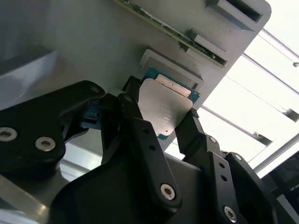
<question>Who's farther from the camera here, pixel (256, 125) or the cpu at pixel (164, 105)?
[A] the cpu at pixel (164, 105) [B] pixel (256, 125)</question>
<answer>[B]</answer>
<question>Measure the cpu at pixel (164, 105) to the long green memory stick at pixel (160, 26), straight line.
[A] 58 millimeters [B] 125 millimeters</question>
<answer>[A]</answer>
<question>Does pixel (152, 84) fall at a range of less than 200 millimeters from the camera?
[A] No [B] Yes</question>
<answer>[B]</answer>
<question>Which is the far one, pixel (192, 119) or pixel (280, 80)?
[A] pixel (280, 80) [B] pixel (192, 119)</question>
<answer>[A]</answer>
